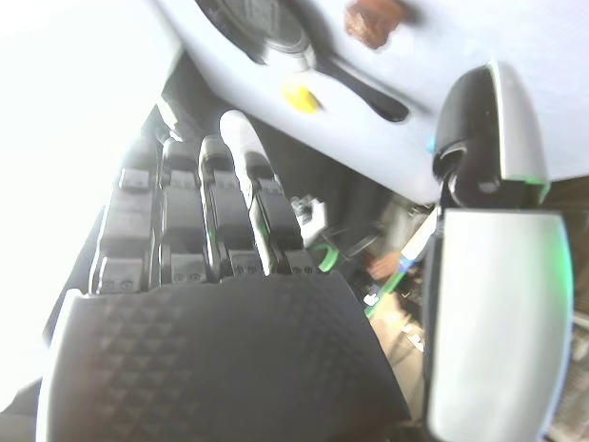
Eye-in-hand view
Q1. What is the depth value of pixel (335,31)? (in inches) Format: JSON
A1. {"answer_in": 12.3}

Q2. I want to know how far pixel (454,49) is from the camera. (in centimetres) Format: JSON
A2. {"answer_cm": 25.6}

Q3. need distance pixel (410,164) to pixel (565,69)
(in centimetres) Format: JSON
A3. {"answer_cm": 31.9}

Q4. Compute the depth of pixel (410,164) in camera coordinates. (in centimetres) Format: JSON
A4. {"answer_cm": 54.0}

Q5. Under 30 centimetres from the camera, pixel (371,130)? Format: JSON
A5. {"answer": false}

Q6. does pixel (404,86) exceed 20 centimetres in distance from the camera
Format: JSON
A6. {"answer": true}

